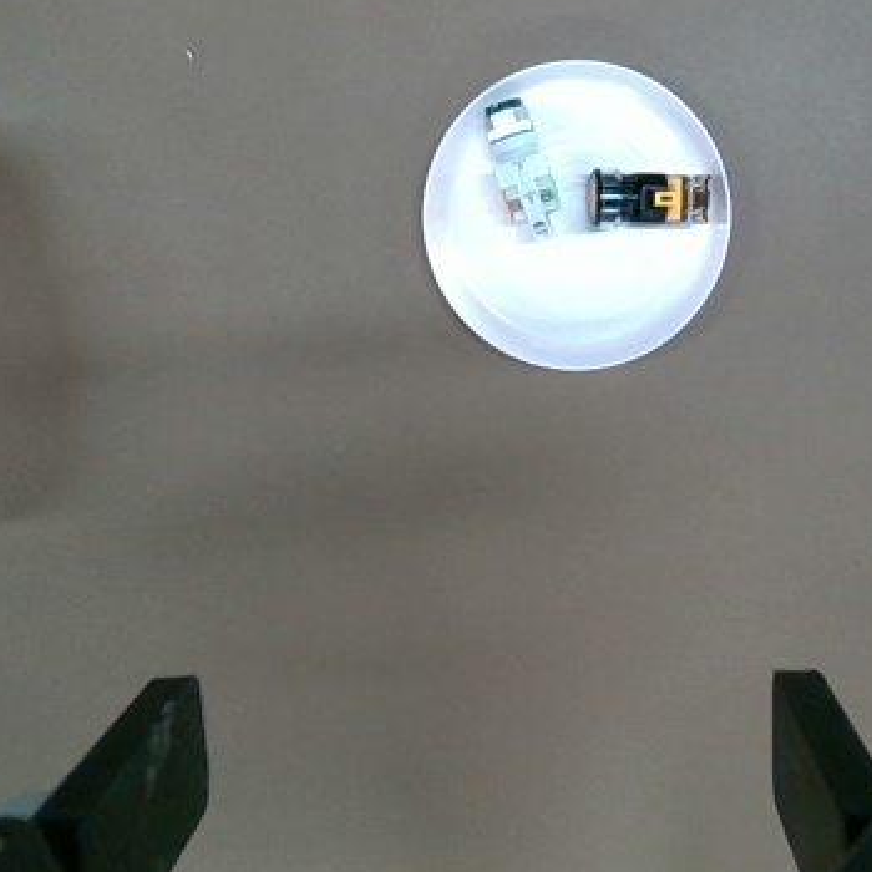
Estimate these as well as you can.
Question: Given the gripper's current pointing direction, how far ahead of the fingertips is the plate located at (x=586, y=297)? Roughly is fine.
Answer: Roughly 17 in ahead of the tips.

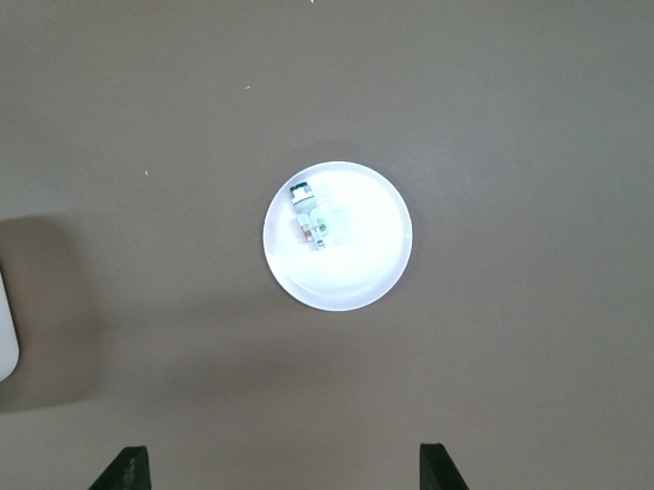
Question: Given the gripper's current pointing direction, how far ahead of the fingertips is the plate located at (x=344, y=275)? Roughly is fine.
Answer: Roughly 17 in ahead of the tips.

